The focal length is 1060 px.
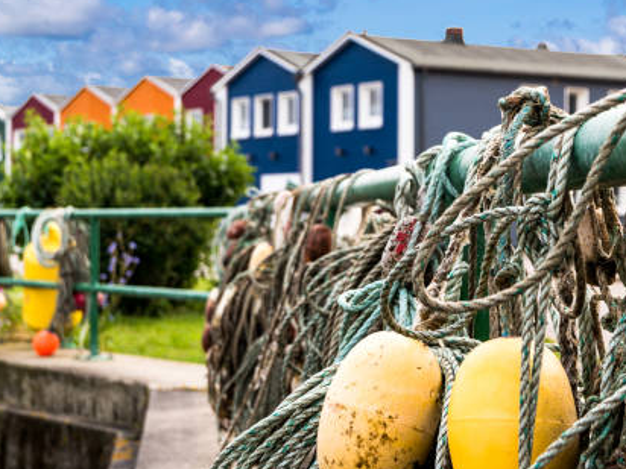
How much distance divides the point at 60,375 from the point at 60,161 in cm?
739

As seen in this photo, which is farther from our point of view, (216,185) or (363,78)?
(363,78)

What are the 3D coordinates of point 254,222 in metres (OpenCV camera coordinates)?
(-0.19, -0.04, 3.41)

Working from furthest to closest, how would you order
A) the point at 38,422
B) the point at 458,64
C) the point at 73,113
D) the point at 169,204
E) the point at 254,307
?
1. the point at 73,113
2. the point at 458,64
3. the point at 169,204
4. the point at 38,422
5. the point at 254,307

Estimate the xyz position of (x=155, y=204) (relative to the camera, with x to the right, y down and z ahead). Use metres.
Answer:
(-1.73, -0.33, 11.63)

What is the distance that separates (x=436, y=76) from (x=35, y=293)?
21664 mm

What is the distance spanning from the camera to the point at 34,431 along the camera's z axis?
592 centimetres

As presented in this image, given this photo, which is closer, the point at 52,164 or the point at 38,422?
the point at 38,422

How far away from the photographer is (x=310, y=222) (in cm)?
272

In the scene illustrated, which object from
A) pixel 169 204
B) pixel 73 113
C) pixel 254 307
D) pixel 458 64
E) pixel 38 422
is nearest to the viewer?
pixel 254 307

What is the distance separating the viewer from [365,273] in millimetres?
1937

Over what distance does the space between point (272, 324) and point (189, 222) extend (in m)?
8.53

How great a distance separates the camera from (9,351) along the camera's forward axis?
699 centimetres

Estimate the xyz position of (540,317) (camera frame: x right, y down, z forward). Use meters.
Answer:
(0.24, 0.09, 1.11)

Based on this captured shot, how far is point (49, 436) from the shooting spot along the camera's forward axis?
5785mm

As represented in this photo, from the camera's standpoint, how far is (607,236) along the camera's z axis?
1.29 metres

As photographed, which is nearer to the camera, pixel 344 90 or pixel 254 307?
pixel 254 307

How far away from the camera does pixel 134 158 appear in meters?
12.8

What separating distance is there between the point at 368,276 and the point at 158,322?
29.2ft

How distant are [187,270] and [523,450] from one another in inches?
411

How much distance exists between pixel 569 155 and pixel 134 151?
39.0 ft

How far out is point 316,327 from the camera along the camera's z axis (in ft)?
7.34

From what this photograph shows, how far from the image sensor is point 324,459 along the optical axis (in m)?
1.34
